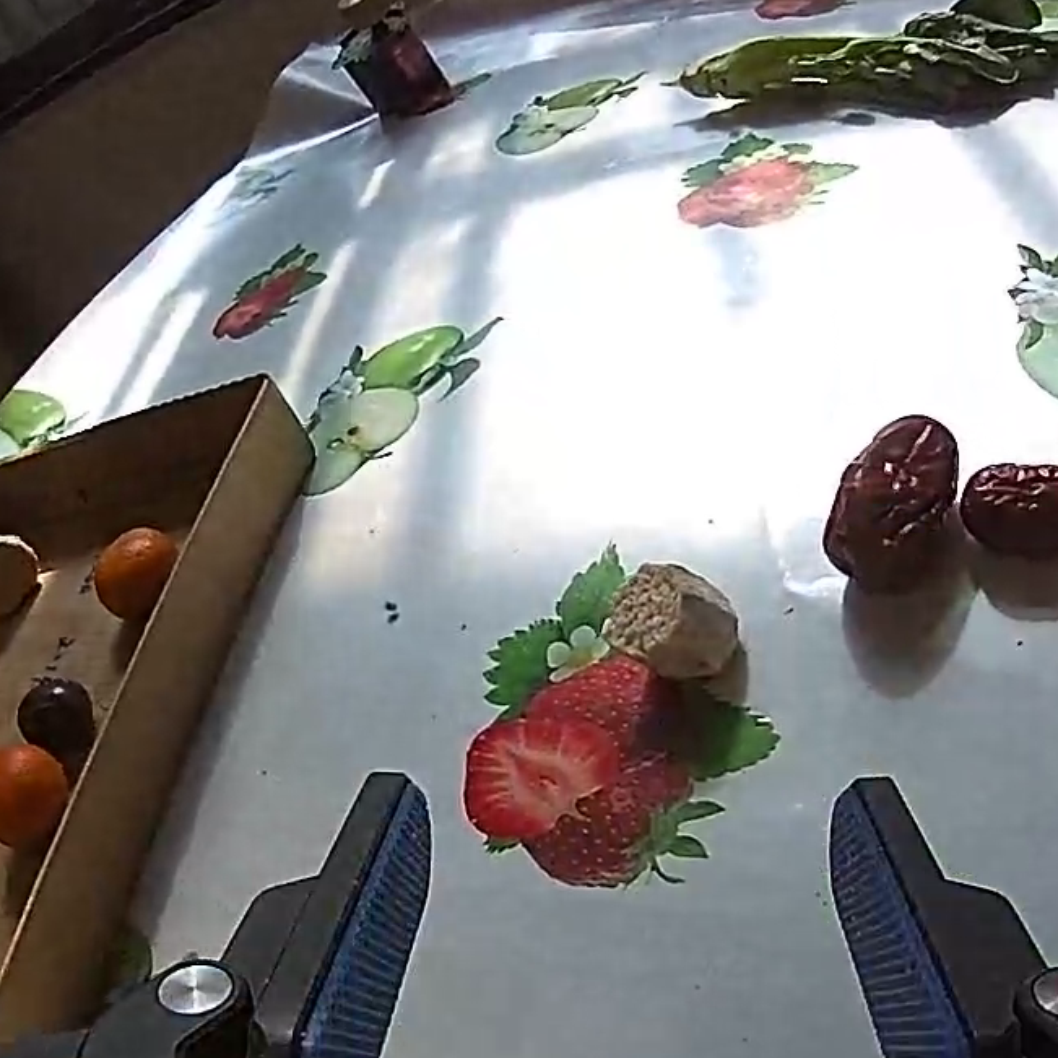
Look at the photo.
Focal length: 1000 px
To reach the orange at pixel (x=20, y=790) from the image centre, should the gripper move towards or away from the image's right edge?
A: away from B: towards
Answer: A: away from
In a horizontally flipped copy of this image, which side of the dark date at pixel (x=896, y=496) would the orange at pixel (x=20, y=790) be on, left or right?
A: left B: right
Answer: B: right
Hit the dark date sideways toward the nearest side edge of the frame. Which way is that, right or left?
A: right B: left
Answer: A: right
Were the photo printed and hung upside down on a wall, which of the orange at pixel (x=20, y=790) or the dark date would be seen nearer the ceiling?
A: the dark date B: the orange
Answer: B: the orange
